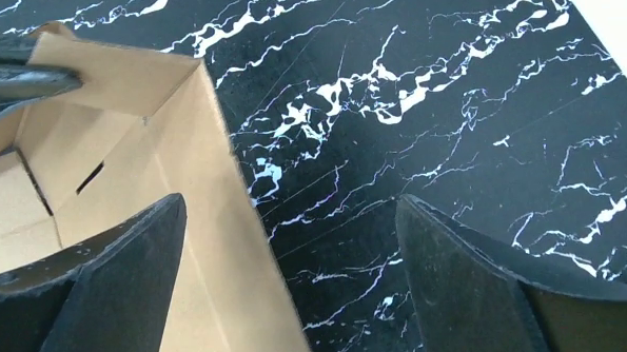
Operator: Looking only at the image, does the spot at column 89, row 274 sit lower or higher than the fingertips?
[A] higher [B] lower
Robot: [B] lower
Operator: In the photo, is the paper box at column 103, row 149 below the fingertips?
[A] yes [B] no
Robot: [B] no
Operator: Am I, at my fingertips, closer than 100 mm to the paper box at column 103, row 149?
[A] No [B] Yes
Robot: [A] No
